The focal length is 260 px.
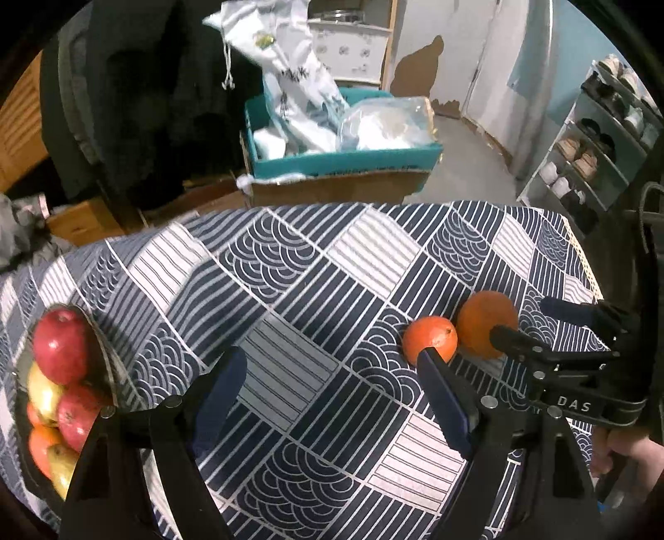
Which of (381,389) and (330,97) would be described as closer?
(381,389)

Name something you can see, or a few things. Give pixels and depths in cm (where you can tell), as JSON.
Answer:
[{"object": "teal box", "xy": [344, 160], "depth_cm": 36.4}, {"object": "bowl", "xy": [101, 345]}]

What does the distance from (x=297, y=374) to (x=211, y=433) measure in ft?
0.387

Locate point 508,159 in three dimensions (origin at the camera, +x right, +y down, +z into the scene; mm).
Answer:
(1067, -722, 1124)

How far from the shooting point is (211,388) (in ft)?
0.256

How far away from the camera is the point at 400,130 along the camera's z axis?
1.316ft

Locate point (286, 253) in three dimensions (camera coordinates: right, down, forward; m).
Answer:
(-0.039, -0.025, 0.230)

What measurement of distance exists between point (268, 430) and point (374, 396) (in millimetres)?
87

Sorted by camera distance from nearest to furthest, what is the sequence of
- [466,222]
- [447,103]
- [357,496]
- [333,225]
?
1. [357,496]
2. [333,225]
3. [466,222]
4. [447,103]

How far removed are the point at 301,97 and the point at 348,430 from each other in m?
0.455

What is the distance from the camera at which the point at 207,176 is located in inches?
23.67

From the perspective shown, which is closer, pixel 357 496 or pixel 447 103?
pixel 357 496

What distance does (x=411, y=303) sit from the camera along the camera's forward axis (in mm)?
231

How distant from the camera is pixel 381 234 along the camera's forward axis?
0.245 metres

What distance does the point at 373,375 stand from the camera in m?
0.196

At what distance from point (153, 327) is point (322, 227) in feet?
0.595

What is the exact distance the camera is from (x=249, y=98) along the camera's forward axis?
39.8 centimetres

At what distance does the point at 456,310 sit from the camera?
0.233m
